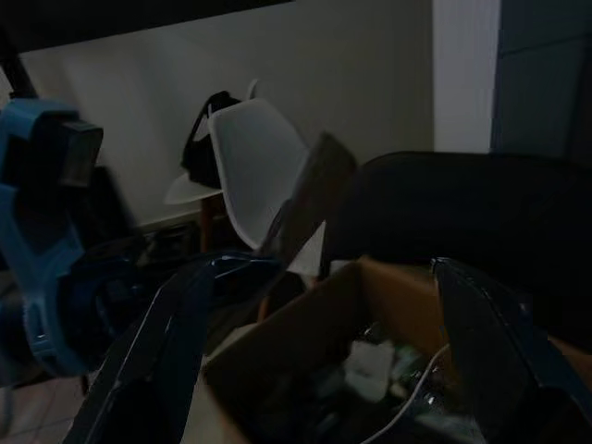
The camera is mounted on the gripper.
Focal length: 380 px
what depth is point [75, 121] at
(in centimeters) 15.7 cm.
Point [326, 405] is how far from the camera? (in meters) 0.435 m.
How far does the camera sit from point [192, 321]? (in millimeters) 87 mm.
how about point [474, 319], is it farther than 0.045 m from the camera Yep.
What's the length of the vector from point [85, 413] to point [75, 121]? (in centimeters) 13.3 cm.
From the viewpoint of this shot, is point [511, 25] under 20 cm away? Nope.
